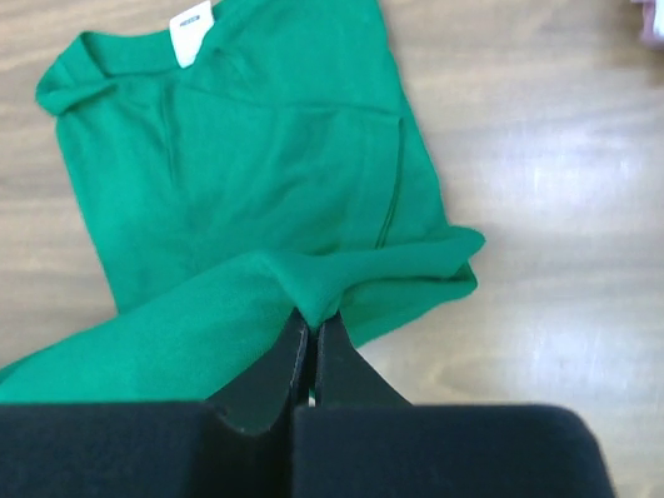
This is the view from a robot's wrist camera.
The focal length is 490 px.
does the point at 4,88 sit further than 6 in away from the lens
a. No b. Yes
b.
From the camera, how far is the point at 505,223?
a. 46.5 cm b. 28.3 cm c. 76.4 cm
b.
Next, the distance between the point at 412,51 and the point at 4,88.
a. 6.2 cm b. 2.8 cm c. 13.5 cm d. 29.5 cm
d.
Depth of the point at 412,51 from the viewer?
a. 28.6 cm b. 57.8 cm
a.
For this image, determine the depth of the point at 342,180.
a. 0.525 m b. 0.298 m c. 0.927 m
b.
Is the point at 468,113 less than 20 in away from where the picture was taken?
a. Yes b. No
a.
